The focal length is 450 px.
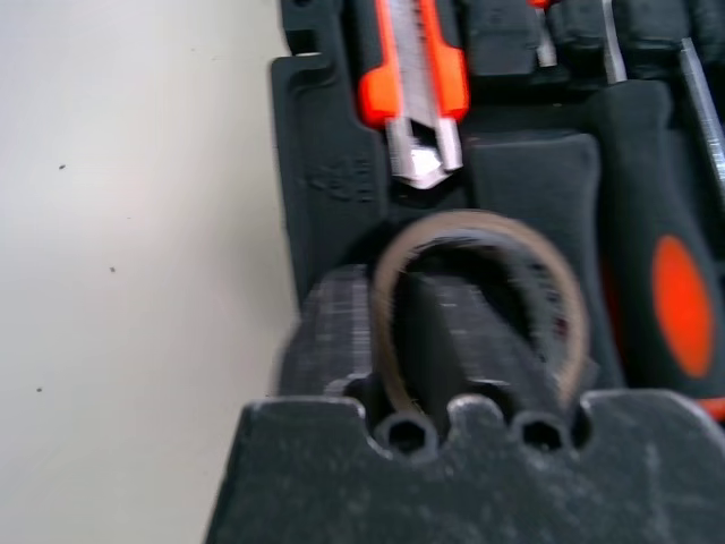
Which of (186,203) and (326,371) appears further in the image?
(186,203)

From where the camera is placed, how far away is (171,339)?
128 millimetres

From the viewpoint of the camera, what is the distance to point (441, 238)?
0.10m

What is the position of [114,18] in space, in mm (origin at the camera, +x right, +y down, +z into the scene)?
(-83, -86, 150)

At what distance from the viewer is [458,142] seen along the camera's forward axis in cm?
12.2

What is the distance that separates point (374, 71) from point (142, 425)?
0.12 meters

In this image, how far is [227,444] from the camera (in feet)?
0.40

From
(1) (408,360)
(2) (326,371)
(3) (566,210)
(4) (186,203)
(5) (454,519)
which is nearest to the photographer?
(5) (454,519)

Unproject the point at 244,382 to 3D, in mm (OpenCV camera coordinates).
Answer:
(-33, 32, 126)

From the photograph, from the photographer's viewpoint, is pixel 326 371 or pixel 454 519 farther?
pixel 326 371

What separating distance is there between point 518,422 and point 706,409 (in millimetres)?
77

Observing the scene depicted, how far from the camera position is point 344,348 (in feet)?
0.22

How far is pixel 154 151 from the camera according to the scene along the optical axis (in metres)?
0.14

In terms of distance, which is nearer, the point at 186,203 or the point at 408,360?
the point at 408,360

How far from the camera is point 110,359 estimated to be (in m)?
0.13

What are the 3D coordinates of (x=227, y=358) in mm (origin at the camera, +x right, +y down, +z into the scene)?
(-38, 25, 127)

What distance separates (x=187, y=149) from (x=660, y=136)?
13.8 centimetres

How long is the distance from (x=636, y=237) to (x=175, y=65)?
0.15 meters

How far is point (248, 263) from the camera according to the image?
5.22 inches

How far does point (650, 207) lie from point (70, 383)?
0.540 feet

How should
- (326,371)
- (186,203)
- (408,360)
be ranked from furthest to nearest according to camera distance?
(186,203), (408,360), (326,371)

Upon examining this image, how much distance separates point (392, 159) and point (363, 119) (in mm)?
14

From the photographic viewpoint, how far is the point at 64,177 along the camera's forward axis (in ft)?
0.45
